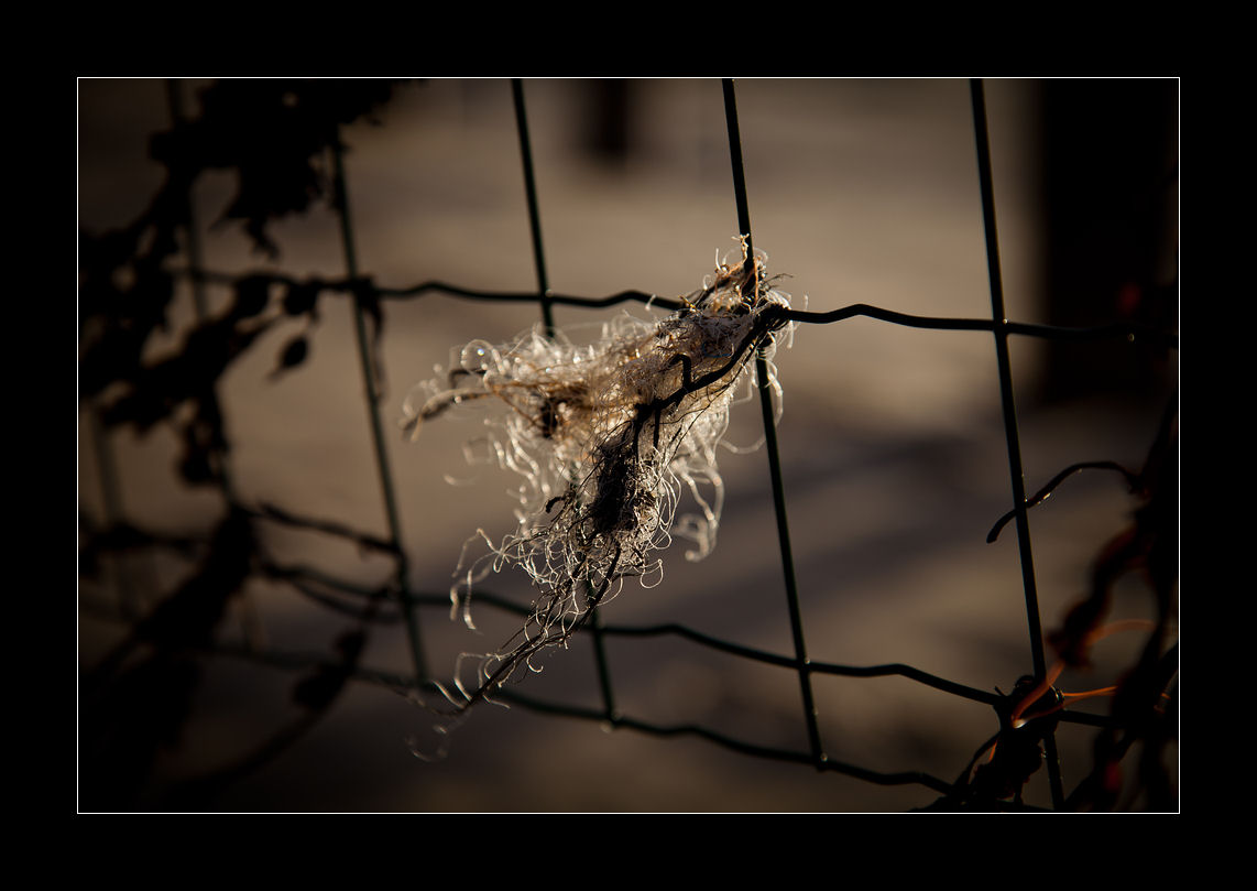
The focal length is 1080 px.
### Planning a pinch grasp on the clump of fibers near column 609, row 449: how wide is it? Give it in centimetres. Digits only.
6.9

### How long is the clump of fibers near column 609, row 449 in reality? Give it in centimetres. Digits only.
12.0

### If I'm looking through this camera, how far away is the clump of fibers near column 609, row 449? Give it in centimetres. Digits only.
23.6

